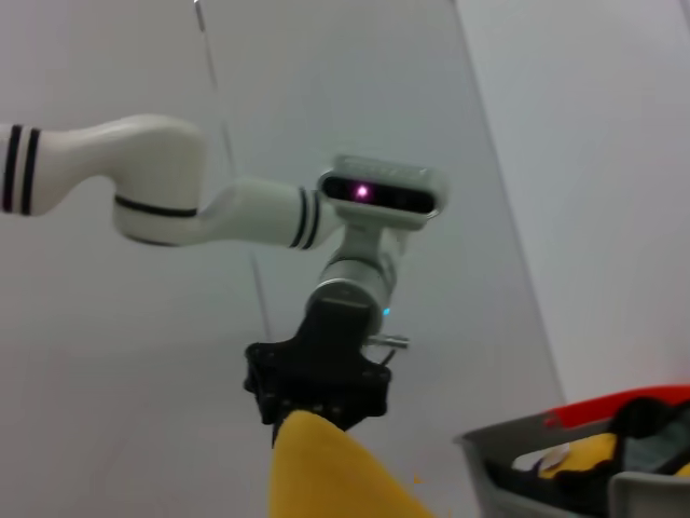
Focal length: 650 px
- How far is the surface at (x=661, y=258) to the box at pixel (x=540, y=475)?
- ~30.0 cm
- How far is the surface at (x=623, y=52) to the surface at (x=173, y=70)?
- ~55.6 cm
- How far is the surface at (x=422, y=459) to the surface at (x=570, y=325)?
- ~27.1 cm
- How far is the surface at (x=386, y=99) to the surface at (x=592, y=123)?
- ~29.3 cm
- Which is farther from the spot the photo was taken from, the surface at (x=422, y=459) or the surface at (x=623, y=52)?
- The surface at (x=422, y=459)
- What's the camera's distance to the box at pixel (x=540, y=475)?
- ~57.6 cm
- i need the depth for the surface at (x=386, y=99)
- ~94.3 cm
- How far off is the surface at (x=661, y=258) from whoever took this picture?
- ~72.6 cm
